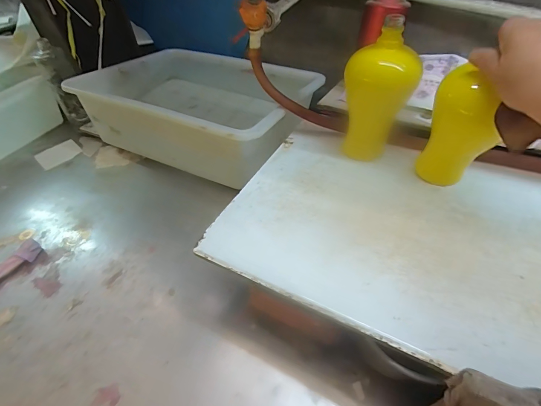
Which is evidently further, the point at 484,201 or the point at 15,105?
the point at 15,105

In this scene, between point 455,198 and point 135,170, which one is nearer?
point 455,198

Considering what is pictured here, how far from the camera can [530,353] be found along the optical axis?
0.297 m

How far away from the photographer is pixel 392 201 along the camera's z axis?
0.450m

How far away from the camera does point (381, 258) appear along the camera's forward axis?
378mm

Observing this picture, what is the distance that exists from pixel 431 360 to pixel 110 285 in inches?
18.40

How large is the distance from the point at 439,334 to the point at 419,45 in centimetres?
64.2

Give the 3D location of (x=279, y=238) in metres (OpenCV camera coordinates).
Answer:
(0.011, 0.048, 0.411)

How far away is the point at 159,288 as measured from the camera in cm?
49.6

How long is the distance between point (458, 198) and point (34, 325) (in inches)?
26.07

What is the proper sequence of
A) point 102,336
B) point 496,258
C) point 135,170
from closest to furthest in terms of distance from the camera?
point 496,258 < point 102,336 < point 135,170

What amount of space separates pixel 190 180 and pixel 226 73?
323 millimetres

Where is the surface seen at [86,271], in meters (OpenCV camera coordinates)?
(-0.322, 0.119, 0.516)

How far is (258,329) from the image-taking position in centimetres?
44.4

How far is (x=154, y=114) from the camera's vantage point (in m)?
0.572

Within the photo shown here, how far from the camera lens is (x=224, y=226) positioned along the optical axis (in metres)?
0.428

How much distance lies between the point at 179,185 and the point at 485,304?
578 millimetres

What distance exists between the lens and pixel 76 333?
439 millimetres

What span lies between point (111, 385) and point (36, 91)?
0.702m

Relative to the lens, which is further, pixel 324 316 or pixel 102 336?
pixel 102 336

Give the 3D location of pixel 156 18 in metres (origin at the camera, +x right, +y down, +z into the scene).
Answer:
(-0.354, -0.571, 0.922)

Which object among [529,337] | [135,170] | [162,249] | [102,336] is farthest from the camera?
[135,170]

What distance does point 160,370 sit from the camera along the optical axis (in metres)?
0.409
